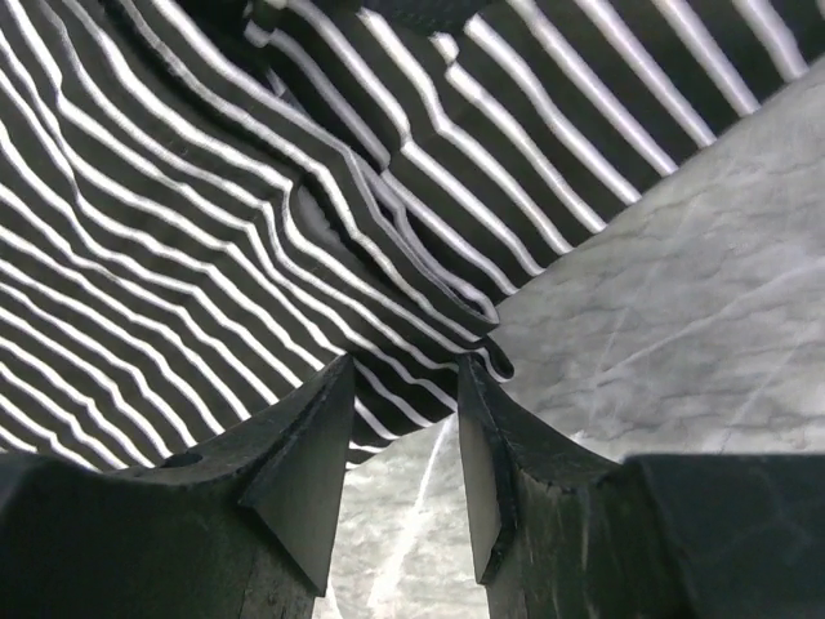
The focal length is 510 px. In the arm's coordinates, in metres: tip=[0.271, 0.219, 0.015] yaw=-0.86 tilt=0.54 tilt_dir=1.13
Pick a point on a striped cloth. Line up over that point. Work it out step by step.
Striped cloth: pixel (222, 226)
Where the gripper would land: (404, 369)
Offset right in the image ≈ -0.051 m
Offset up in the image ≈ 0.042 m
Image right, in the arm's axes = (cos(yaw), sin(yaw)) = (cos(-0.86), sin(-0.86)) = (0.652, -0.758)
Image up, in the arm's axes = (-sin(yaw), cos(yaw)) = (0.758, 0.652)
Move = offset right * image right + offset up * image up = -0.051 * (0.652, -0.758) + 0.042 * (0.758, 0.652) = (-0.001, 0.066) m
Goal = tip + move = (0.271, 0.219) + (-0.001, 0.066) = (0.270, 0.285) m
Length of the move = sqrt((-0.001)^2 + 0.066^2) = 0.066 m
Already lined up (within 0.02 m)? 0.066 >= 0.02, so no
